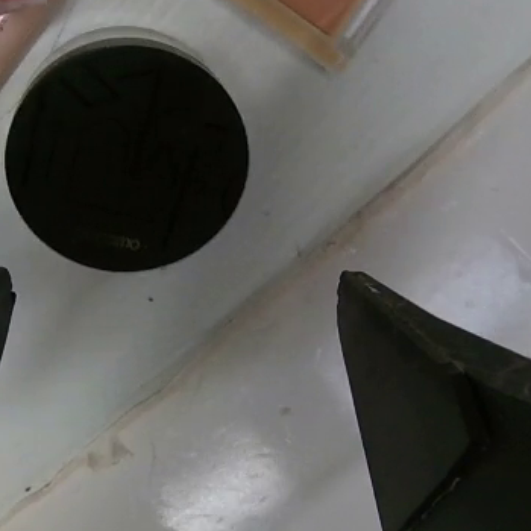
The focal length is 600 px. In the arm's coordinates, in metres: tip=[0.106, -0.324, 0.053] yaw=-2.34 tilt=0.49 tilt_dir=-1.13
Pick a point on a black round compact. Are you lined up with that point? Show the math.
Black round compact: at (128, 157)
Where the gripper would land: (161, 251)
Offset right in the image: about -0.008 m
Offset up in the image: about 0.028 m
Image right, in the arm's axes = (cos(yaw), sin(yaw)) = (cos(-2.34), sin(-2.34)) = (-0.696, -0.718)
Image up, in the arm's axes = (-sin(yaw), cos(yaw)) = (0.718, -0.696)
Move = offset right * image right + offset up * image up = -0.008 * (-0.696, -0.718) + 0.028 * (0.718, -0.696) = (0.026, -0.014) m
New position = tip + move = (0.106, -0.324) + (0.026, -0.014) = (0.132, -0.338) m
Length of the move = sqrt(0.026^2 + (-0.014)^2) = 0.030 m
Lined up (within 0.02 m)? 0.030 >= 0.02, so no
